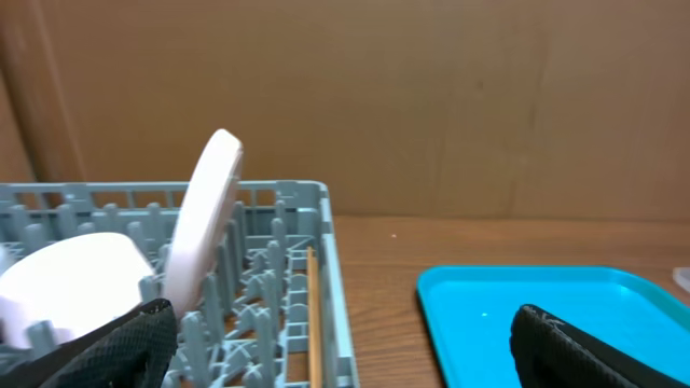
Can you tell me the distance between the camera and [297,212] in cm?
51.4

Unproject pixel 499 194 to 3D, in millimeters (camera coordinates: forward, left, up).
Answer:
(636, -280, 1)

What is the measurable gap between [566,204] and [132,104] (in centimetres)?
78.7

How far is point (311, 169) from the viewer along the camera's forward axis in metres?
0.621

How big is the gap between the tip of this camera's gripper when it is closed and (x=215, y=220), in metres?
0.212

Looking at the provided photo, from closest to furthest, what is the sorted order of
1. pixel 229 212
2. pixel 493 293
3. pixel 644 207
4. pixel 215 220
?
pixel 215 220 < pixel 229 212 < pixel 493 293 < pixel 644 207

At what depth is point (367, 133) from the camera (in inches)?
23.37

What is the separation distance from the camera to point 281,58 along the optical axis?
549mm

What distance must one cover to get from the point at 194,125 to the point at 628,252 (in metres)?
0.732

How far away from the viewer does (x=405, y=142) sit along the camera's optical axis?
0.600m

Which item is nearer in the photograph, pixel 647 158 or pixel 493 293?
pixel 493 293

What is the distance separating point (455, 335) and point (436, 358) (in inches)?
1.52

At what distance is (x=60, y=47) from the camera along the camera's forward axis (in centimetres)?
54.8

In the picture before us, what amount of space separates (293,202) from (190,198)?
0.242 meters

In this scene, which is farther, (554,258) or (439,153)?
(439,153)

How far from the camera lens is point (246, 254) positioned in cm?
47.8

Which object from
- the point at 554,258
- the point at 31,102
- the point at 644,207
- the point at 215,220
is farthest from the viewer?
the point at 644,207

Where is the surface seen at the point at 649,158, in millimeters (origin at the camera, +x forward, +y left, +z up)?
(608, -533, 63)

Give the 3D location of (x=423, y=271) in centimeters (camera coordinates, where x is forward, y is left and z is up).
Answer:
(48.5, -10.7, -10.5)

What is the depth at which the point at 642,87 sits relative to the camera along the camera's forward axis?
22.09 inches

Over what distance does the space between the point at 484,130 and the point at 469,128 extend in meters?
0.026

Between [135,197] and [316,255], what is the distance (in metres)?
0.274

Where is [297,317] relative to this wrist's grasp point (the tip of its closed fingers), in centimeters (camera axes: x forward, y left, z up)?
(26.4, 4.9, -9.2)

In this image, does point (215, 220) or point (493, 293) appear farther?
point (493, 293)

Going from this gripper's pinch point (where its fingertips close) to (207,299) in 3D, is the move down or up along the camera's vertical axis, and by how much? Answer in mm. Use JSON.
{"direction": "down", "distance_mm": 57}

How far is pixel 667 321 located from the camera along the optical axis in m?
0.394

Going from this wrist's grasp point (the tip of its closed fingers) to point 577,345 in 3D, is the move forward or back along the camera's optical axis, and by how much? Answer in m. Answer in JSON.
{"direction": "back", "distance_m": 0.025}
